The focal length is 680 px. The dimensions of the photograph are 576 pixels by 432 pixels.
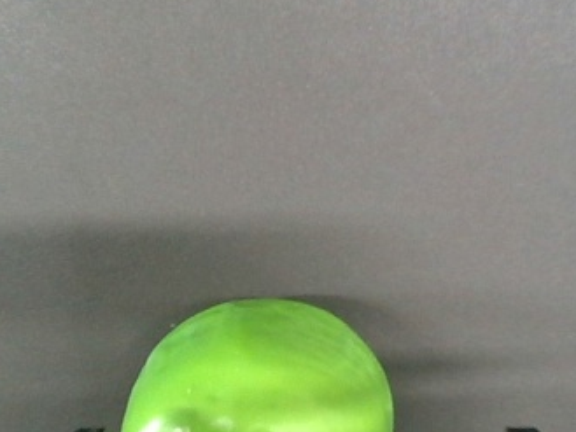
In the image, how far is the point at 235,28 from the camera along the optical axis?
8.29 inches

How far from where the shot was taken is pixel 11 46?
216mm

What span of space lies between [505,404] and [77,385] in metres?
0.146

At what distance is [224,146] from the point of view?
21.7 cm

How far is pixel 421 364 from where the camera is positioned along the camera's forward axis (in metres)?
0.227

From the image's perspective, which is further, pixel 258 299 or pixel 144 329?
pixel 144 329

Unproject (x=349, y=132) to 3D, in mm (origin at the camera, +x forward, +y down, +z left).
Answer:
(214, -27, -20)

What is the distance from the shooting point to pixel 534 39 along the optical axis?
0.673ft

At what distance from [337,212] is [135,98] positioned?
0.073 meters

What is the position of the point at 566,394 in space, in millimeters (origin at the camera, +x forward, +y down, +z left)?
(225, 61, -96)

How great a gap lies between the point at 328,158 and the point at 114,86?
70 millimetres

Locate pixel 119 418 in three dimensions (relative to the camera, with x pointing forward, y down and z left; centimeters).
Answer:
(23.7, 7.0, 5.7)

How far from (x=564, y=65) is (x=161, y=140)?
129 millimetres

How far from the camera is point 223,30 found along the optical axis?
21.1cm

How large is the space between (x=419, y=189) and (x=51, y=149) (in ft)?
0.387

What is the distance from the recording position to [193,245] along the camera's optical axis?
0.224m

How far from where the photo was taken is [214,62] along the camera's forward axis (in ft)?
0.698

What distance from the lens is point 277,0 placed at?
0.208 meters

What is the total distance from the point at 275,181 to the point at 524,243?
8.4 centimetres
